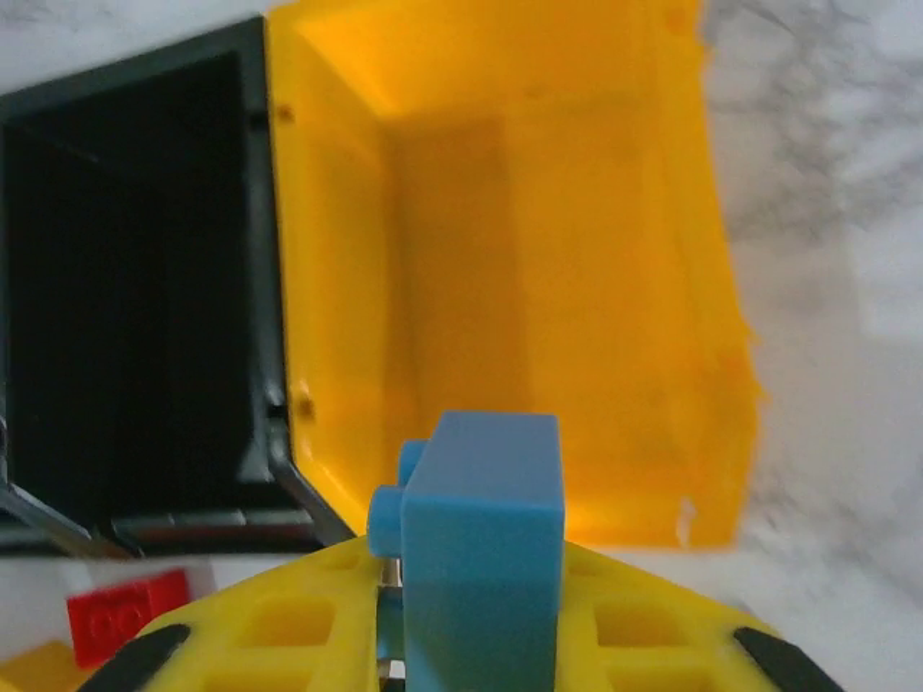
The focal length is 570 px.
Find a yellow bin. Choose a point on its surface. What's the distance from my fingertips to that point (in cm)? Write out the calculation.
Where the fingertips would meet: at (464, 569), depth: about 9.3 cm
Yellow bin: at (505, 244), depth: about 22.7 cm
Ahead = object depth - fingertip depth = 22.7 - 9.3 = 13.4 cm
Right of the fingertips: about 1.7 cm
Down from the fingertips: about -7.8 cm
Straight-line distance = sqrt(ahead^2 + right^2 + down^2) = sqrt(13.4^2 + 1.7^2 + (-7.8)^2) = 15.6 cm
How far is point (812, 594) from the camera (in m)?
0.194
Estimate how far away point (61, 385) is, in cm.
21.7
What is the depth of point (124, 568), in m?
0.274
